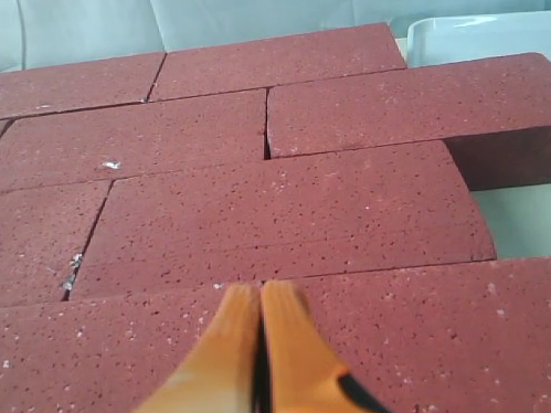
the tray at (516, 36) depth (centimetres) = 61.2
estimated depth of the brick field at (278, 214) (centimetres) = 33.9
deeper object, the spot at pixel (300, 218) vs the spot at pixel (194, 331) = spot at pixel (300, 218)
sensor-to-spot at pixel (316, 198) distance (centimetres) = 34.7
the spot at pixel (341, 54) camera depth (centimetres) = 52.0
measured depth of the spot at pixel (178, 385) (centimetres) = 7.7
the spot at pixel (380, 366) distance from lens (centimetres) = 24.8
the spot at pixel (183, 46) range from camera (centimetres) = 69.5
